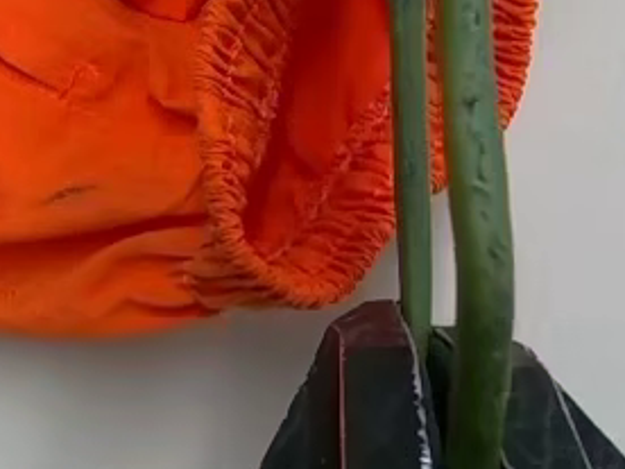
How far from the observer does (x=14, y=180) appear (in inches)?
5.05

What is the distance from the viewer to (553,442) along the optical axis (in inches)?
2.62

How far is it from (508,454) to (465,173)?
2.1 centimetres

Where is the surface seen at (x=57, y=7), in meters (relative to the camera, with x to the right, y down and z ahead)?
(-0.040, -0.035, 0.144)

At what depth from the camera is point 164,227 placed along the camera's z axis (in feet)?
0.41

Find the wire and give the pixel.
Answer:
(478, 80)

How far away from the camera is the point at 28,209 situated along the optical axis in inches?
4.91

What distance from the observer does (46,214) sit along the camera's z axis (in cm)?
12.4

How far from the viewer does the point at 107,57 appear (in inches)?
5.61

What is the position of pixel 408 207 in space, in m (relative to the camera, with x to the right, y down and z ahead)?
(0.010, -0.003, 0.090)

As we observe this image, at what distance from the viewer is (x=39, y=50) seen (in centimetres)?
14.0

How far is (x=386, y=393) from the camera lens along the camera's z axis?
0.07m
